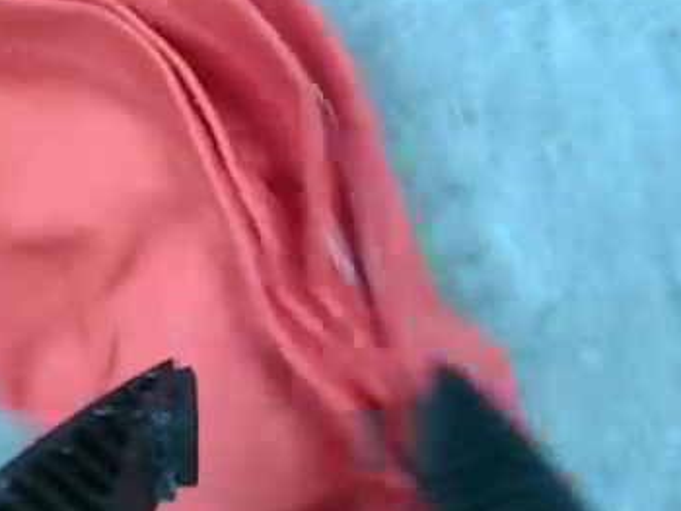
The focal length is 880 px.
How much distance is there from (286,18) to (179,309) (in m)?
0.057

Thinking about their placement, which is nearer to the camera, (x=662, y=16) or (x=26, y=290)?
(x=26, y=290)

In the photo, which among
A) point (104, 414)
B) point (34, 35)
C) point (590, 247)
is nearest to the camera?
point (104, 414)

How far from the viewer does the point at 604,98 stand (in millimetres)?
190

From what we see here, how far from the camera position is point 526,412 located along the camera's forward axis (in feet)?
0.716

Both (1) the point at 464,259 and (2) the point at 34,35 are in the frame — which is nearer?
(2) the point at 34,35

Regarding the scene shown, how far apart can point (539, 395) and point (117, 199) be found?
114 mm

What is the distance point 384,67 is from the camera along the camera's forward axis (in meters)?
0.176

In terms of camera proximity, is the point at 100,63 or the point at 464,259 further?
the point at 464,259

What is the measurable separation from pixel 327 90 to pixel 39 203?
0.057 meters

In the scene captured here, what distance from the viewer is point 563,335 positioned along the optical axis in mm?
211

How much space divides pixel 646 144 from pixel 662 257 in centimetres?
2.8

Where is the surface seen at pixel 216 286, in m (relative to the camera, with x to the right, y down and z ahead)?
(-0.023, 0.006, 0.166)

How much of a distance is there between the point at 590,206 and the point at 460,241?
29 millimetres

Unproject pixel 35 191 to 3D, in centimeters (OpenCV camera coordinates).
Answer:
(-5.6, -1.2, 15.8)

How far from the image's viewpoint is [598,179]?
0.197 meters

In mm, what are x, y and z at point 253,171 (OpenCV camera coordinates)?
(-16, -15, 162)

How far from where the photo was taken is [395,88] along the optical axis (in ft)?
0.585

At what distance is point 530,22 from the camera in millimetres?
180

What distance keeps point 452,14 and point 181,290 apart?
0.245 ft

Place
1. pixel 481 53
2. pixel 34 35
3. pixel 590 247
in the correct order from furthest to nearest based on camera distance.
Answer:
pixel 590 247 > pixel 481 53 > pixel 34 35

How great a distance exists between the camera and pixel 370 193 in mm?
167

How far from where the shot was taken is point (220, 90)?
0.158m
